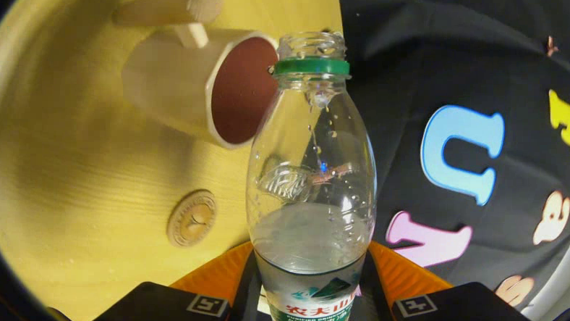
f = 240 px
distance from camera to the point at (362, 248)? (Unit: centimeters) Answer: 10.1
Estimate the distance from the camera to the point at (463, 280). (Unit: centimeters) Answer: 48.7
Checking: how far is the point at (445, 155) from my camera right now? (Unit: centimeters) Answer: 57.3
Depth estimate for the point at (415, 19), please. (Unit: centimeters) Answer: 63.4
